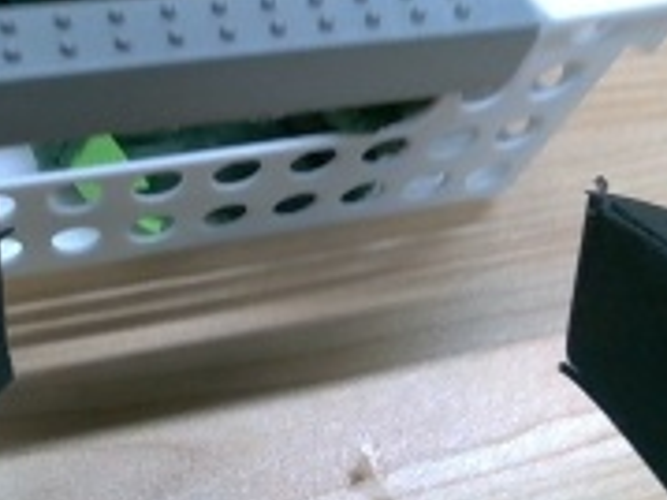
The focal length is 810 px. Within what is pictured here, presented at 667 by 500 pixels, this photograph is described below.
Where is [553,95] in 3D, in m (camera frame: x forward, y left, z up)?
(0.149, -0.038, 0.028)

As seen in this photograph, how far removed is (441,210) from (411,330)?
0.032m

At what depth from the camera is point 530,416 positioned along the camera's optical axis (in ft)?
0.543

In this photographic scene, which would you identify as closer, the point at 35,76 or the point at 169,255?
the point at 35,76

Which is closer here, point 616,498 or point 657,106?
point 616,498

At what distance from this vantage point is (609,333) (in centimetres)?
10.0

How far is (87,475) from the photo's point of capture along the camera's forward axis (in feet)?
0.451

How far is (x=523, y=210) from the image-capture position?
0.192 metres

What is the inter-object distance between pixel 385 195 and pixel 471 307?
0.097 feet

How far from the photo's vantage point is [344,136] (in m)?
0.137

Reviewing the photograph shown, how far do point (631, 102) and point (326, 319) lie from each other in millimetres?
109

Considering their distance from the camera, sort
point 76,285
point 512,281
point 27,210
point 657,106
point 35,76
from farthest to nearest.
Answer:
point 657,106 > point 512,281 > point 76,285 > point 27,210 > point 35,76

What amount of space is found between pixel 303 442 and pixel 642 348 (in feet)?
0.239

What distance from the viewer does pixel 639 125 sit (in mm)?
217

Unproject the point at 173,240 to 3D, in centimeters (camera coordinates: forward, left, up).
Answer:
(15.6, 3.1, 0.2)

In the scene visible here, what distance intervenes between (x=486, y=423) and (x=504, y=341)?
0.062 feet

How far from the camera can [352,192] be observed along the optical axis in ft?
0.539

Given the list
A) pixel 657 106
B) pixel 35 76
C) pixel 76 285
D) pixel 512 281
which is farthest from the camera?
pixel 657 106

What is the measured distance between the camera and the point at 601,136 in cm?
21.2

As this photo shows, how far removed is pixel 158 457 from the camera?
142 mm

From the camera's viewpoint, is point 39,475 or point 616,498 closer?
point 39,475

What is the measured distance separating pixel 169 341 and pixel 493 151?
73 mm

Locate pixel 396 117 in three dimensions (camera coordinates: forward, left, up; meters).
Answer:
(0.137, -0.010, 0.022)
